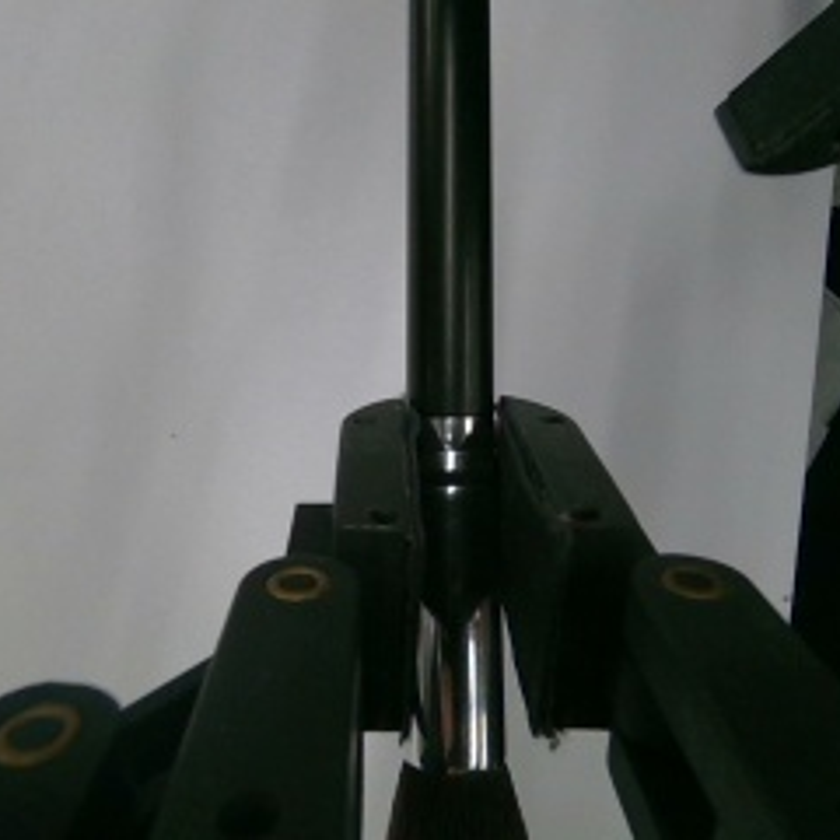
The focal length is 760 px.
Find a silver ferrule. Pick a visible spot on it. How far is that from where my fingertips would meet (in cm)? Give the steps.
Where the fingertips would meet: pixel (440, 470), depth ≈ 11.4 cm
Silver ferrule: pixel (460, 652), depth ≈ 8.6 cm
Ahead = object depth − fingertip depth = 8.6 − 11.4 = -2.8 cm
Right of the fingertips ≈ 0.0 cm
Down from the fingertips ≈ 1.9 cm
Straight-line distance = √(ahead² + right² + down²) = √((-2.8)² + 0.0² + 1.9²) = 3.4 cm
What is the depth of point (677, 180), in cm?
22.6
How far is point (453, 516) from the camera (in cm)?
8.7
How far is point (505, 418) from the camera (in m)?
0.092
